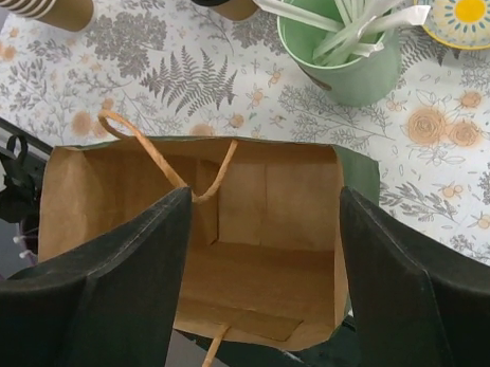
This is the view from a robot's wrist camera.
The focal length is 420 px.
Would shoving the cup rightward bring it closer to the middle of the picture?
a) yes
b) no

b

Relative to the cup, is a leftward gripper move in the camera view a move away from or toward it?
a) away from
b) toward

a

